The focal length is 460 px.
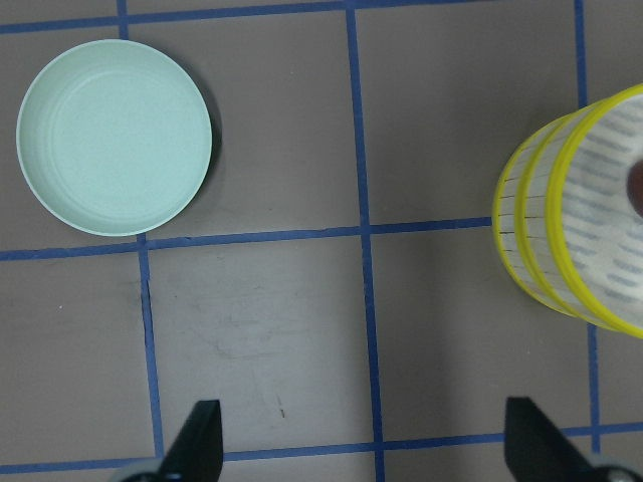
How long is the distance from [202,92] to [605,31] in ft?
1.427

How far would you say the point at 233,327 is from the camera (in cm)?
50.5

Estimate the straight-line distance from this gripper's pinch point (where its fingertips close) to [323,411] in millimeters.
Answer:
372

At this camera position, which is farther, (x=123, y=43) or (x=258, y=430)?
(x=258, y=430)

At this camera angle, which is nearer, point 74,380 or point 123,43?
point 123,43

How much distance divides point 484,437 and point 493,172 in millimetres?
291

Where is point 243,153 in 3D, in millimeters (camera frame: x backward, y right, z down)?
(-498, -88, -93)

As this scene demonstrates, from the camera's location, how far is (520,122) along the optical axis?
1.629ft

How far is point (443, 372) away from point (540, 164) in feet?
0.788

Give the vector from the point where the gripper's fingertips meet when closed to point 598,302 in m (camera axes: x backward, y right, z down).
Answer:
(-0.221, 0.212, -0.007)

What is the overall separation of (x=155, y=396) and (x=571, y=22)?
602 millimetres

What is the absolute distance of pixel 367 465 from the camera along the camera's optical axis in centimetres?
51.2

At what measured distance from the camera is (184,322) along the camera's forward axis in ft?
1.655

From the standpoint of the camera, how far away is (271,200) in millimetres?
500

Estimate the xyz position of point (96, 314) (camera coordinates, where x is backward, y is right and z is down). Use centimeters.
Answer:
(-50.4, -24.8, 8.1)

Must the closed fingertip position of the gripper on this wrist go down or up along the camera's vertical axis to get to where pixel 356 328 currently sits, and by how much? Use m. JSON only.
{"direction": "down", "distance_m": 0.038}

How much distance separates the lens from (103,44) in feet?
1.532

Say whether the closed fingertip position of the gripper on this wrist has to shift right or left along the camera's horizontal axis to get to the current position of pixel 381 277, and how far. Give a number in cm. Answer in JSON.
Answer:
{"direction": "right", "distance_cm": 4.8}

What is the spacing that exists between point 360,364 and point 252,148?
0.261 m

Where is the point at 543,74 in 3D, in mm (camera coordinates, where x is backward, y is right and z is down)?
(-495, 232, -177)

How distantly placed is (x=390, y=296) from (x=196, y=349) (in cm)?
21.9

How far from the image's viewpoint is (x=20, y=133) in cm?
47.0

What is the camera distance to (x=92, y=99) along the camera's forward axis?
0.491m

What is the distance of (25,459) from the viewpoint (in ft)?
1.671
